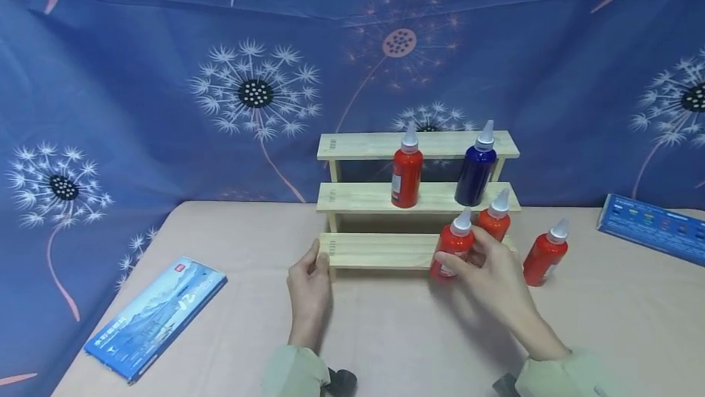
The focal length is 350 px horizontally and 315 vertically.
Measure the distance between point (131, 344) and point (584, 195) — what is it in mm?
805

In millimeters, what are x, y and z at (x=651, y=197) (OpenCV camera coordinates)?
(556, -2, 680)

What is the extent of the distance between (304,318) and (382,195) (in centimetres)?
23.0

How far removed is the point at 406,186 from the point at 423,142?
9.3 cm

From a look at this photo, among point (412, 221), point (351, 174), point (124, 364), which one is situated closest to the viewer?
point (124, 364)

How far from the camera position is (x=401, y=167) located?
47.4 cm

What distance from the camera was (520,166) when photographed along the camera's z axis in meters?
0.625

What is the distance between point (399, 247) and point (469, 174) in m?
0.161

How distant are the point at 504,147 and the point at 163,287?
0.577 meters

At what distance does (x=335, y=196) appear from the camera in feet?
1.796

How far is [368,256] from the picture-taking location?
531 millimetres

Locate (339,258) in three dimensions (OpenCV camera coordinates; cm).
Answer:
(-2.0, 10.0, 53.2)

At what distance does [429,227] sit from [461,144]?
0.157m

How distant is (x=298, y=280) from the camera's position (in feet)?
1.576

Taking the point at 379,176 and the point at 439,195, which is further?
the point at 379,176

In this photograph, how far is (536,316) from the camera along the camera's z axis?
36.2cm

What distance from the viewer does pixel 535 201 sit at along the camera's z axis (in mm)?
702

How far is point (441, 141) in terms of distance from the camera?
53.9 centimetres

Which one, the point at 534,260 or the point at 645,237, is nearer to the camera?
the point at 534,260

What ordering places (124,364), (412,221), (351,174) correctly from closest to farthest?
(124,364) → (412,221) → (351,174)

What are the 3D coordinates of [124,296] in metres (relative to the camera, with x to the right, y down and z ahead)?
(-0.359, 0.170, 0.542)

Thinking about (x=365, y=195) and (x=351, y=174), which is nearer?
(x=365, y=195)

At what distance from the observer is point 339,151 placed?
54.6 cm
